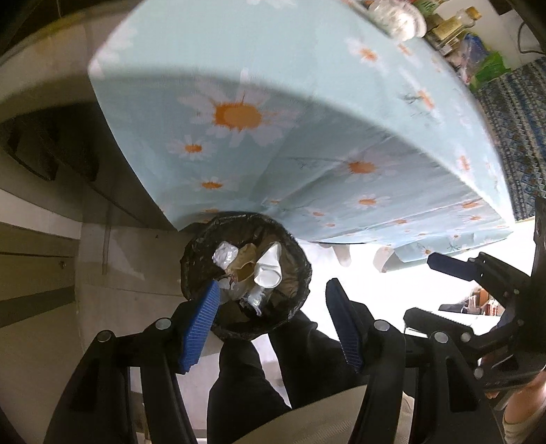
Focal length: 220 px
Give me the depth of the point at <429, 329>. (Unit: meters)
0.100 meters
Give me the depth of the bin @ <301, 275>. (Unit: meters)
0.437 meters
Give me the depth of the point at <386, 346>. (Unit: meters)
0.059 meters
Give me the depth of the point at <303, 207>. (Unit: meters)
0.311 meters
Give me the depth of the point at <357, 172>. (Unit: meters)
0.170 meters
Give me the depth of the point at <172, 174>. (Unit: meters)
0.184 meters
